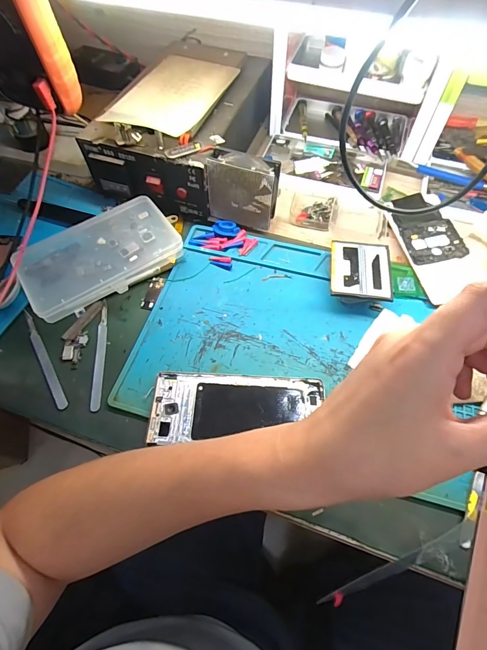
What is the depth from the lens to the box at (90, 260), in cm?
39.9
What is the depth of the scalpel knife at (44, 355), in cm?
35.7
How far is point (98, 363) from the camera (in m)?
0.355
